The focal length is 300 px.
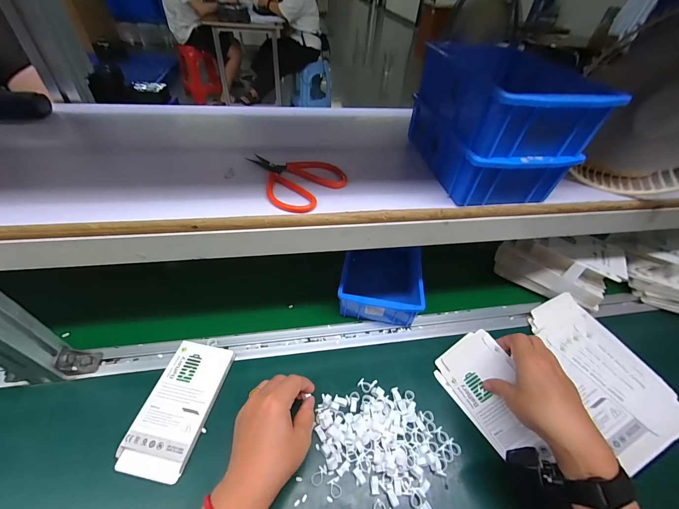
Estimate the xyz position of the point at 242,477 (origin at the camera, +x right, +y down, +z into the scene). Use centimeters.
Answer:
(-8.7, 20.1, 26.6)

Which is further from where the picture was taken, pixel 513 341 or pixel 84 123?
pixel 84 123

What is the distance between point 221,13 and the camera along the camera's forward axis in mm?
2037

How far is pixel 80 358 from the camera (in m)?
0.401

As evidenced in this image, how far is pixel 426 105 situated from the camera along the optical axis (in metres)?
0.393

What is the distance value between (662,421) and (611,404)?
55mm

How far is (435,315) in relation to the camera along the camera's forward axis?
1.687ft

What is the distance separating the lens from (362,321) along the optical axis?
1.622 feet

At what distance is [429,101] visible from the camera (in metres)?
0.383

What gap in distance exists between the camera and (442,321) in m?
0.510

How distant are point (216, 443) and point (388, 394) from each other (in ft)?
0.736

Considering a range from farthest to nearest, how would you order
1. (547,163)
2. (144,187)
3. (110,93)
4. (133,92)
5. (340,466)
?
(133,92)
(110,93)
(144,187)
(340,466)
(547,163)

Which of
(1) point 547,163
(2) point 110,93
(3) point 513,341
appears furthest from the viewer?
(2) point 110,93

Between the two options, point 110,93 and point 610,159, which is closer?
point 610,159

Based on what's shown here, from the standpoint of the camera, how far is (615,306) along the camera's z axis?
0.591 m

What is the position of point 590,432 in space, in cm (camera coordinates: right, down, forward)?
(24.5, 17.4, 28.9)

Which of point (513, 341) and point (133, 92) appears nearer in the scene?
point (513, 341)

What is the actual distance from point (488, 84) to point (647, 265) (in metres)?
0.537

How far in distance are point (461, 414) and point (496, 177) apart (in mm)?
313

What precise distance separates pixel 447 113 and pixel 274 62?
242.6 centimetres

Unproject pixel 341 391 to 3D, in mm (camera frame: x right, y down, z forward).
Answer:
(2, 186, 402)

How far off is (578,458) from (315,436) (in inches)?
10.65

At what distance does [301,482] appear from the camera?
0.336 metres
